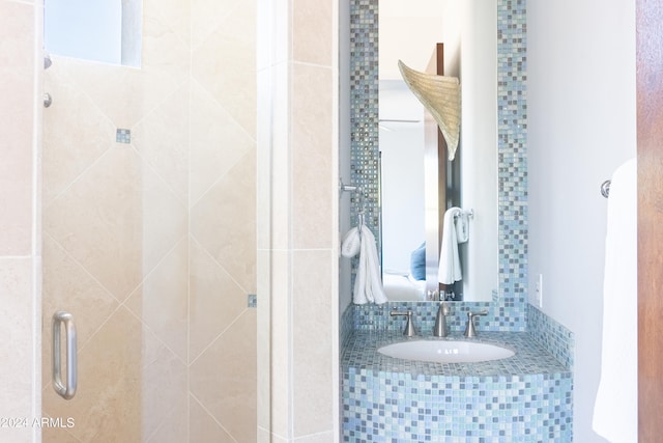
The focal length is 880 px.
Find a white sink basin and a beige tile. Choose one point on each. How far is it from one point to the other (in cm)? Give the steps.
White sink basin: pixel (447, 351), depth: about 274.5 cm
Beige tile: pixel (313, 343), depth: about 224.1 cm
Difference in the image plane: about 41.7 cm
Depth difference = 274.5 - 224.1 = 50.4 cm
Straight-line distance = sqrt(difference in the image plane^2 + depth difference^2) = sqrt(41.7^2 + 50.4^2) = 65.4 cm
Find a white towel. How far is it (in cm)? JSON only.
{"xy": [368, 272], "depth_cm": 274.1}
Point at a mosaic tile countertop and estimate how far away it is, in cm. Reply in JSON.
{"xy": [507, 366], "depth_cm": 246.2}
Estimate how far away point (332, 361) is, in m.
2.27
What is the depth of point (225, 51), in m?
2.21
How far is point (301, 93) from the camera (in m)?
2.22
